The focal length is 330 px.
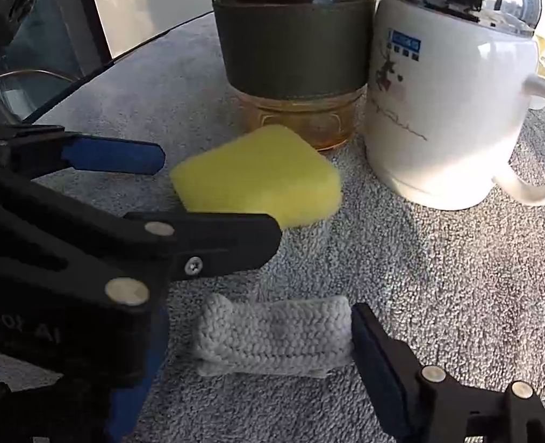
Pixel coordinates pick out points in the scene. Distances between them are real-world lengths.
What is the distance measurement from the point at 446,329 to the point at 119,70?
41.6 centimetres

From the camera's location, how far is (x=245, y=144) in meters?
0.160

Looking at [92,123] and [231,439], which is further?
[92,123]

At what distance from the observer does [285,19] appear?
0.419ft

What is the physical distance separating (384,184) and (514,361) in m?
0.114

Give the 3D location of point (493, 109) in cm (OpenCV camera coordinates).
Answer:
(9.3, -4.7, 11.0)

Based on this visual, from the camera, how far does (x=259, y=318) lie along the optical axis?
4.21 inches

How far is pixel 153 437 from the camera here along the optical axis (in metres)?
0.096

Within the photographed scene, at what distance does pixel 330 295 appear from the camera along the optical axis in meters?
0.134

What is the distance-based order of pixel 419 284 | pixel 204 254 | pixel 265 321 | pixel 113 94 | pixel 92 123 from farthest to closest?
1. pixel 113 94
2. pixel 92 123
3. pixel 419 284
4. pixel 265 321
5. pixel 204 254

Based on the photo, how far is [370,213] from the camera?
161mm

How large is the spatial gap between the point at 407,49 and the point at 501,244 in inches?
4.20

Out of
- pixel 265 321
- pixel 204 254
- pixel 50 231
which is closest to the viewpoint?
pixel 50 231

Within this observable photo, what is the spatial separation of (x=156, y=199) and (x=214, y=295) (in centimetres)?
9.0

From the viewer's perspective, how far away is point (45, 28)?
0.963 meters

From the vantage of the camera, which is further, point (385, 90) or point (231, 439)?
point (385, 90)

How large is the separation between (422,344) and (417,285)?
0.028m

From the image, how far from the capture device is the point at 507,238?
0.467 feet

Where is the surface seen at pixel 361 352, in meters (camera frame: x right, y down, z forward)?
(0.028, 0.041, 0.095)

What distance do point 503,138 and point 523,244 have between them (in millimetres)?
60

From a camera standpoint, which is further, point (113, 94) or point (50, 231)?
point (113, 94)

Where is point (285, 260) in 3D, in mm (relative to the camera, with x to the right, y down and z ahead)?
(6, 17, 146)

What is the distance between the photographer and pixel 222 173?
148 millimetres
